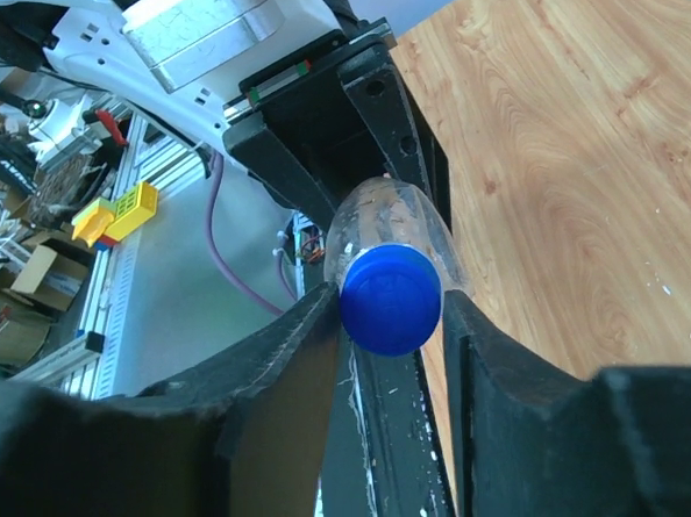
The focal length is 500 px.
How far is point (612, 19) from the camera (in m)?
0.53
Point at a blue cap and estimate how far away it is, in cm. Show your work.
Position in the image: (391, 296)
Endpoints: (390, 243), (390, 356)
Size in the image = 356 - 243 = 113 px
Actual size: about 3.3 cm
Distance from the camera = focal length * actual size / size in the image = 500 * 3.3 / 113 = 14.6 cm
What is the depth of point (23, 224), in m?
2.74
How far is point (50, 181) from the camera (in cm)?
176.2
